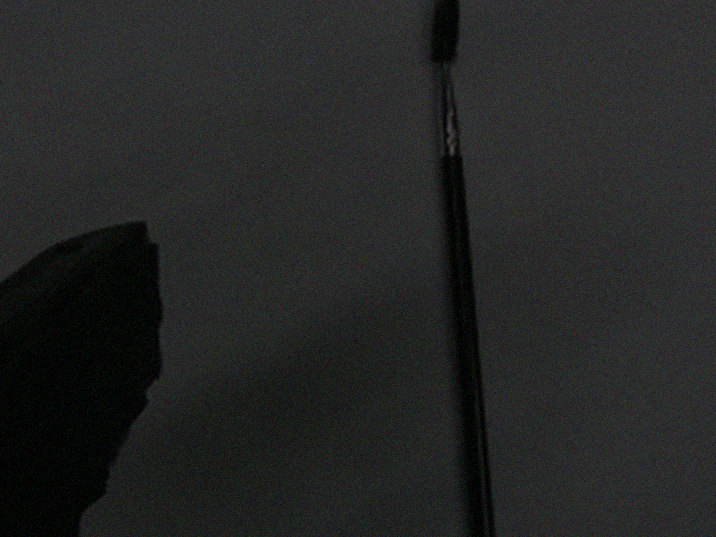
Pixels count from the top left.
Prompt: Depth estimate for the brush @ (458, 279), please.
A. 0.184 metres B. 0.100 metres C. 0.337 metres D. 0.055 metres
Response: A.

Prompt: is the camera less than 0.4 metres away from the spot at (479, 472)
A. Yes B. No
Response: A.

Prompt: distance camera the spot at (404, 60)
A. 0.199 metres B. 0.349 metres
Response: A.

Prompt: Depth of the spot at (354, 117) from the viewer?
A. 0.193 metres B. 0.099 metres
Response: A.

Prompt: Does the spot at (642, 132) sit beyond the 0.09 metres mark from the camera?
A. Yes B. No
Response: A.

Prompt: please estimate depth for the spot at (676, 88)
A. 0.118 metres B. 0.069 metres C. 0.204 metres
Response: C.

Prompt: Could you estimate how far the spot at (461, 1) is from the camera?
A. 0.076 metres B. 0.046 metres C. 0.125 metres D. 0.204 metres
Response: D.

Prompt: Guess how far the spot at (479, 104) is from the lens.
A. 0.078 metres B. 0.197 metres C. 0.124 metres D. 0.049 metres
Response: B.

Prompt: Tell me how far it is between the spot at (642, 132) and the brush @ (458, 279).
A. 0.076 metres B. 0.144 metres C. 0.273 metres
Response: A.

